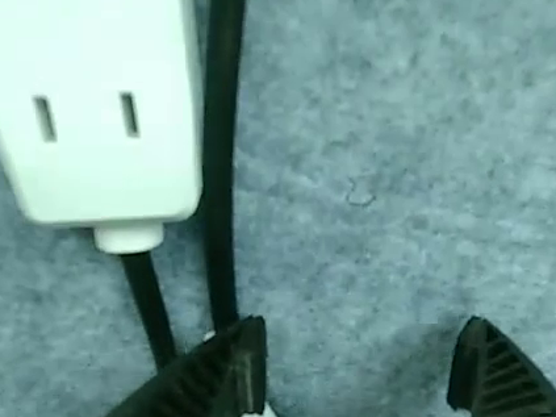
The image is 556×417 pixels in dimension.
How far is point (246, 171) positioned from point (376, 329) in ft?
0.15

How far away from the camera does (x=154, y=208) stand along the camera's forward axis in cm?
10.0

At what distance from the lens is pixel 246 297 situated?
124mm

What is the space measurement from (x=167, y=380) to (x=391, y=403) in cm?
5.8

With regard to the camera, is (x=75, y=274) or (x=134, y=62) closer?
(x=134, y=62)

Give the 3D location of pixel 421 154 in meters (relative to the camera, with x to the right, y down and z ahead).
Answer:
(0.028, -0.011, 0.115)

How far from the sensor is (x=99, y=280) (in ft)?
0.39

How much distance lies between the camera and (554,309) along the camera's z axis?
0.423 feet

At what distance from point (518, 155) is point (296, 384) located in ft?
0.22

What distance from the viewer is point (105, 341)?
0.408ft

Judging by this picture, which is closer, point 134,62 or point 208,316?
point 134,62

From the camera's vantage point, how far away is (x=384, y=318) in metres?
0.13

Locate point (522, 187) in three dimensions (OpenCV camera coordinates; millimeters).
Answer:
(50, -4, 119)

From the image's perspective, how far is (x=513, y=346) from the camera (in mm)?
107

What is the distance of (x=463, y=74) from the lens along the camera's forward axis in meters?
0.11

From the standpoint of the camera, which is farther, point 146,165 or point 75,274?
point 75,274

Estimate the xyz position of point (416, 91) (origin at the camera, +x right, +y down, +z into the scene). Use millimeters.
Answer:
(26, -22, 111)

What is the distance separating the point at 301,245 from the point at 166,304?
0.03m

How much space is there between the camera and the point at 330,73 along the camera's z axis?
0.357 feet

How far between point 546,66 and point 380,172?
3.7 centimetres

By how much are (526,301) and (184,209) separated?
78 mm
